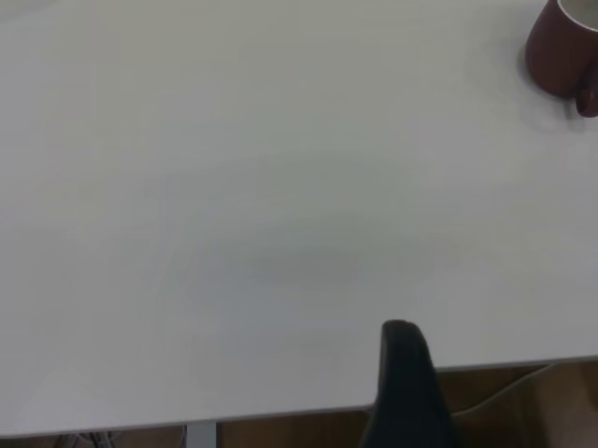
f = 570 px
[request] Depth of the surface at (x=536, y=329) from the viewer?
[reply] 17.3 in
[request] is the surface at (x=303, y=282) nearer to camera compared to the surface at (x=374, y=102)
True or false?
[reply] true
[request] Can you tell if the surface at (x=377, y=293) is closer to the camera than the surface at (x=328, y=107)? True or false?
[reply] true
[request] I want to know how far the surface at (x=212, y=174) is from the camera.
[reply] 20.1 in
